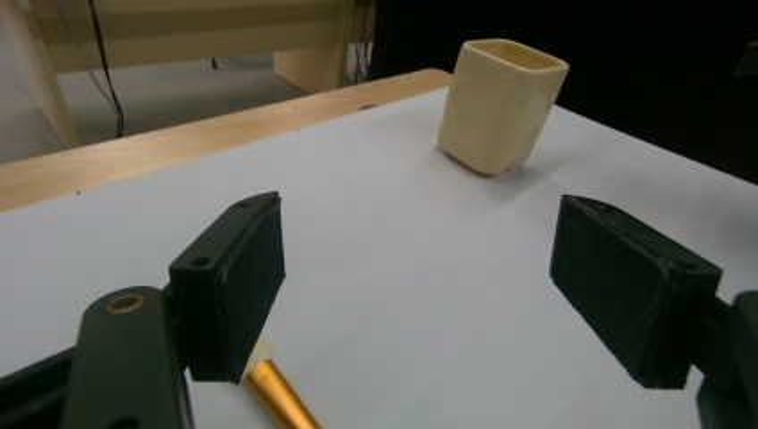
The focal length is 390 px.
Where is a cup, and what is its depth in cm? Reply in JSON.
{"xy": [508, 75], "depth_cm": 33.1}
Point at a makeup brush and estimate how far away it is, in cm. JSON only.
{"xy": [269, 388], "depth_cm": 18.6}
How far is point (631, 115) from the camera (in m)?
0.68
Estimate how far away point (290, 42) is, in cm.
176.6
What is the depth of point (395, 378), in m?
0.21
